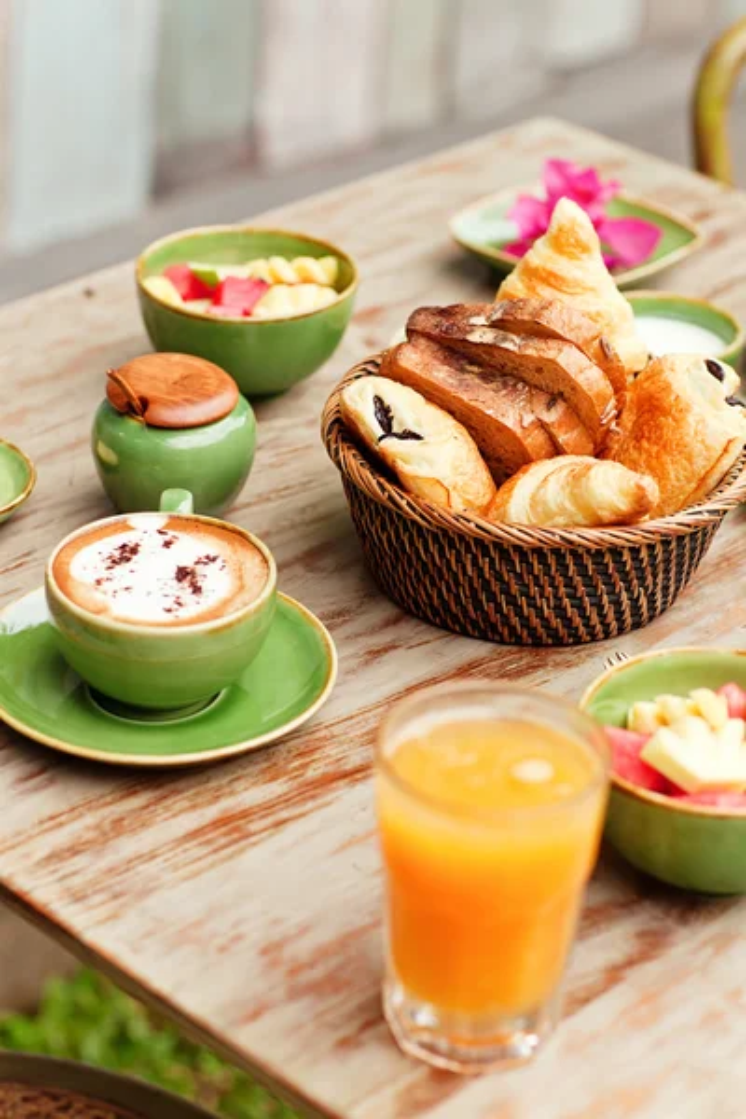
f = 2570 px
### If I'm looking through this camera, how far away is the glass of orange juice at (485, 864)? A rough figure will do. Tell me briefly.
Roughly 90 centimeters.

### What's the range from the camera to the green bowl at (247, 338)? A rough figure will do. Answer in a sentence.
The depth is 129 centimeters.

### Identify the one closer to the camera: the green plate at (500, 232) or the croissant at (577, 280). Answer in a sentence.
The croissant is nearer.

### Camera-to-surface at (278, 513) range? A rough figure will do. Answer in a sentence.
Its depth is about 124 centimeters.

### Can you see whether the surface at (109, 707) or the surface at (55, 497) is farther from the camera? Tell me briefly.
Farther: the surface at (55, 497)

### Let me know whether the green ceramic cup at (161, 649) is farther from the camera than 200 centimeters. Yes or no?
No.

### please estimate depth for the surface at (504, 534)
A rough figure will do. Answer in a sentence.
That's 108 centimeters.

